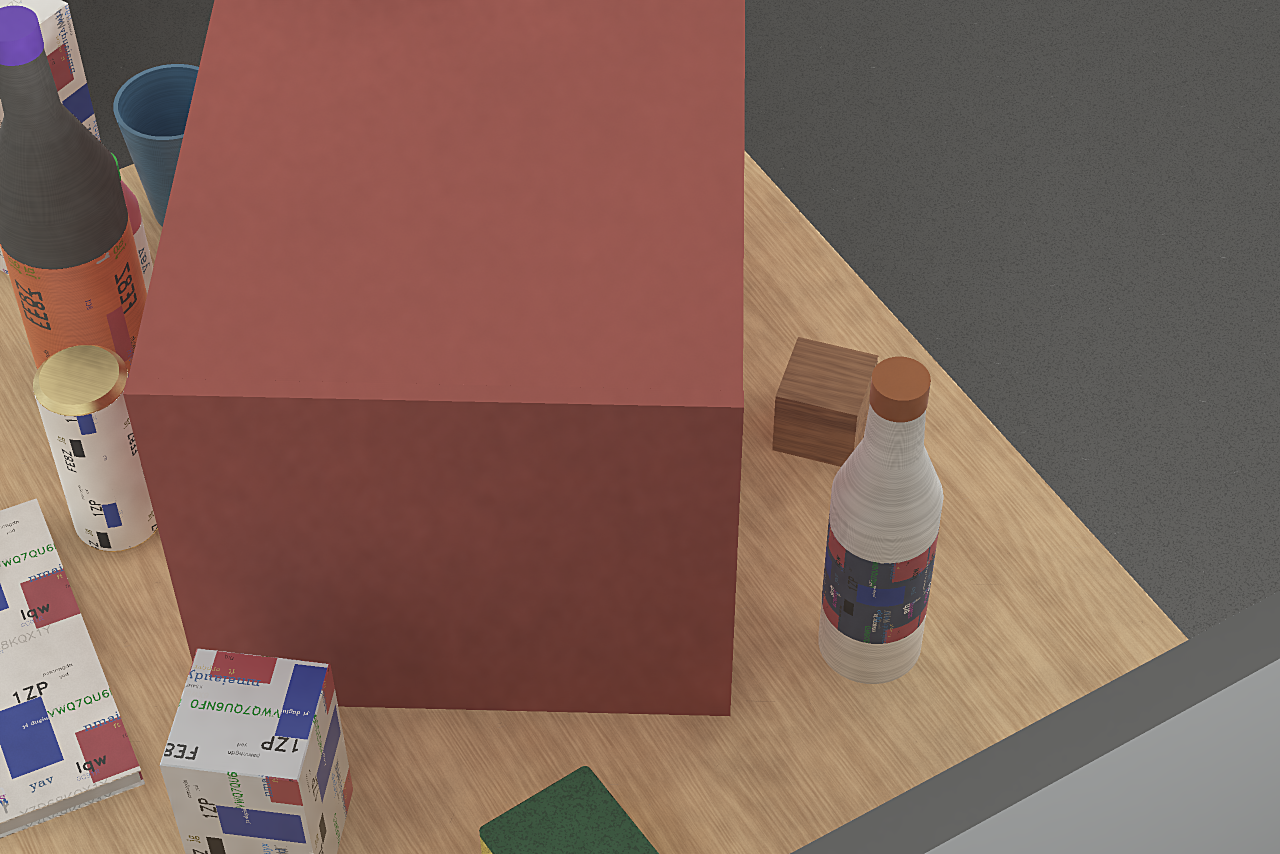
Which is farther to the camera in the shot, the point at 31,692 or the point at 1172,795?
the point at 31,692

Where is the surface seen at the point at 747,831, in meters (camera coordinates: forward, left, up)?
(1.303, -0.059, -0.222)

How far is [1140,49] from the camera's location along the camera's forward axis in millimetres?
2974

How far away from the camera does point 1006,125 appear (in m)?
2.88

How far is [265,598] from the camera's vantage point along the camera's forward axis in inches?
50.37

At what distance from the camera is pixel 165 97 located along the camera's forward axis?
1583 millimetres

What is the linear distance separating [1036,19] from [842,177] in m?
0.39

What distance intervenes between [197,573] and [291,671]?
0.08 meters

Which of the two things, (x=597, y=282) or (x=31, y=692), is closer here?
(x=597, y=282)

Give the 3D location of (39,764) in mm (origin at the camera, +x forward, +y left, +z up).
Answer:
(1316, 332, -187)

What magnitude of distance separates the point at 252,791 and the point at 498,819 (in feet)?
0.47

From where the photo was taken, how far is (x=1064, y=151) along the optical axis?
285.5 centimetres

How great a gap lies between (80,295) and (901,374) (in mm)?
498

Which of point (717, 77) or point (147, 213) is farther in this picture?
point (147, 213)

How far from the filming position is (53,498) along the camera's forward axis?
57.35 inches

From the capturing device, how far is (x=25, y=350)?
5.039 ft

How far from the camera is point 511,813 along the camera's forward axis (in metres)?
1.27
